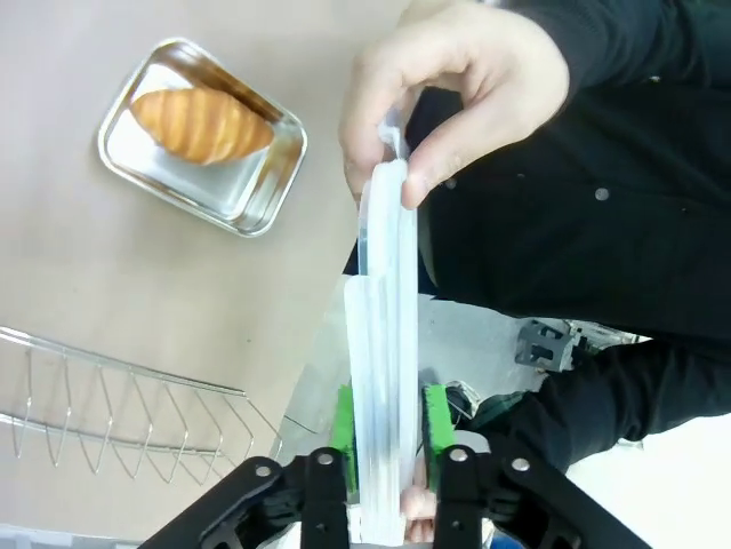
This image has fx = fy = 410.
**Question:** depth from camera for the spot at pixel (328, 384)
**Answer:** 183cm

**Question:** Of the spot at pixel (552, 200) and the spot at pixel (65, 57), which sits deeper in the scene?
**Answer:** The spot at pixel (552, 200)

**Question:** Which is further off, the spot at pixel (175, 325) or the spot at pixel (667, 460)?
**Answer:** The spot at pixel (667, 460)

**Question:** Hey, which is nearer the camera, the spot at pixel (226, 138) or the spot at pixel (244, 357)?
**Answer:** The spot at pixel (226, 138)

